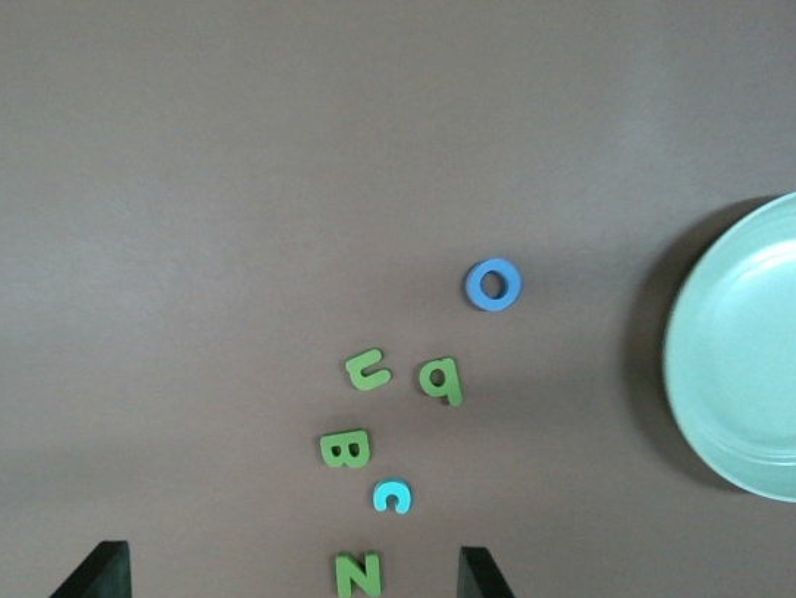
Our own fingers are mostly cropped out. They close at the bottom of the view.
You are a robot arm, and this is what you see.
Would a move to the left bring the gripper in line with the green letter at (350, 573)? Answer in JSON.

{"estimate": false}

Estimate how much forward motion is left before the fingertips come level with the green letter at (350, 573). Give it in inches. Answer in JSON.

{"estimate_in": 8.6}

